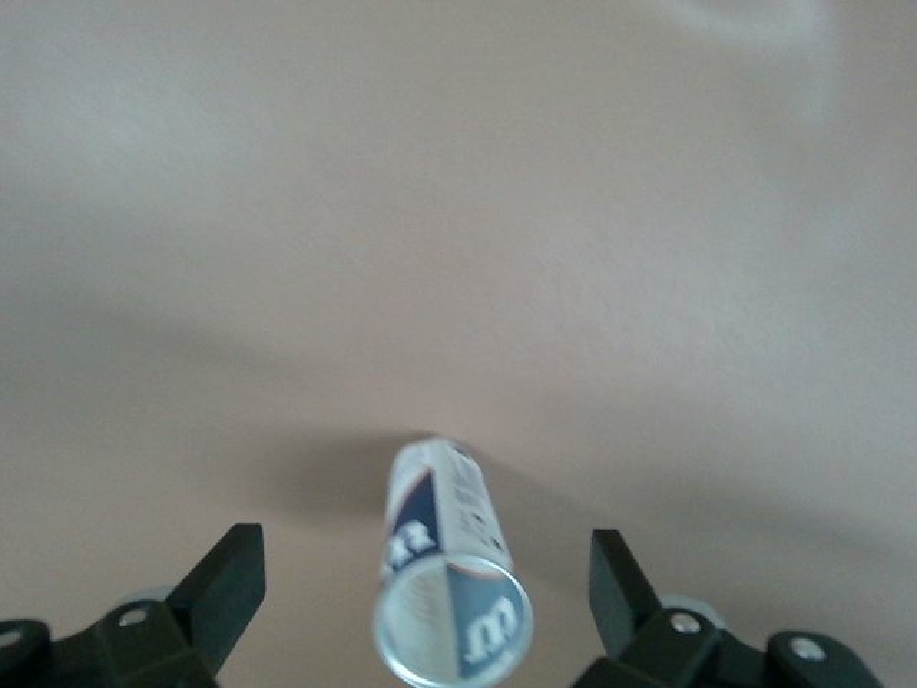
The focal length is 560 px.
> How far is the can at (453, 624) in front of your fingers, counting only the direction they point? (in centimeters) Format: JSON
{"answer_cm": 14.6}
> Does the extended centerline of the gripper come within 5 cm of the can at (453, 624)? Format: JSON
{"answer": false}
